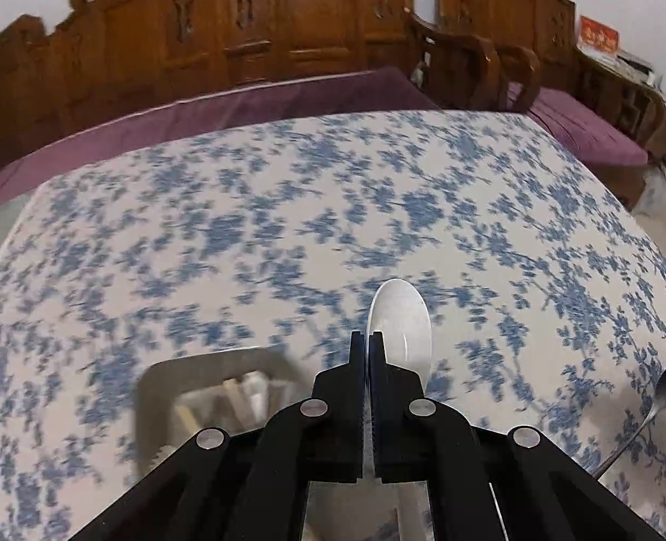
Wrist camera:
Compared to the surface at 385,182, how much farther from the lens is the surface at 637,199?
A: 457 mm B: 2379 mm C: 792 mm D: 1372 mm
A
Depth check: is the surface at 84,289 in front of the surface at 597,414 from the camera's point of view?
A: No B: Yes
A
Is the surface at 565,133 nearer to the camera than the surface at 264,235, or the other way round?
A: the surface at 264,235 B: the surface at 565,133
A
